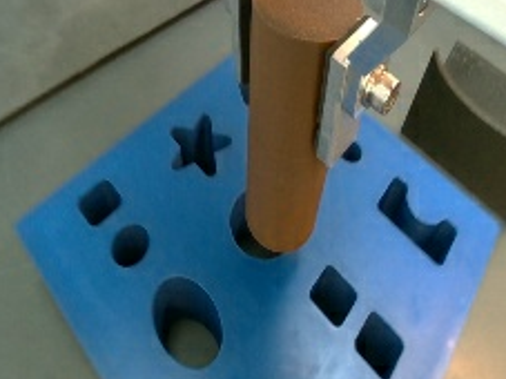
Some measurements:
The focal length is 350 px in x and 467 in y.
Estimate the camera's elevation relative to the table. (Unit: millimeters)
Roughly 242 mm
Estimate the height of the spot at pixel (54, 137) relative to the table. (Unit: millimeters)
Roughly 0 mm
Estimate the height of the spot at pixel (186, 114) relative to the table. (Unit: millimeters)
Roughly 50 mm
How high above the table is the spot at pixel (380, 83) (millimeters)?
Roughly 168 mm
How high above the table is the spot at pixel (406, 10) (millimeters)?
Roughly 192 mm
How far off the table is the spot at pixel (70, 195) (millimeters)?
Roughly 50 mm
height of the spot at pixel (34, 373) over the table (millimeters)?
Roughly 0 mm
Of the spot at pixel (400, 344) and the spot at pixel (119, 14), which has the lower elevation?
The spot at pixel (119, 14)
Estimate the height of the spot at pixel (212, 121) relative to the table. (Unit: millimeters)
Roughly 50 mm
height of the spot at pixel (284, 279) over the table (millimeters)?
Roughly 49 mm
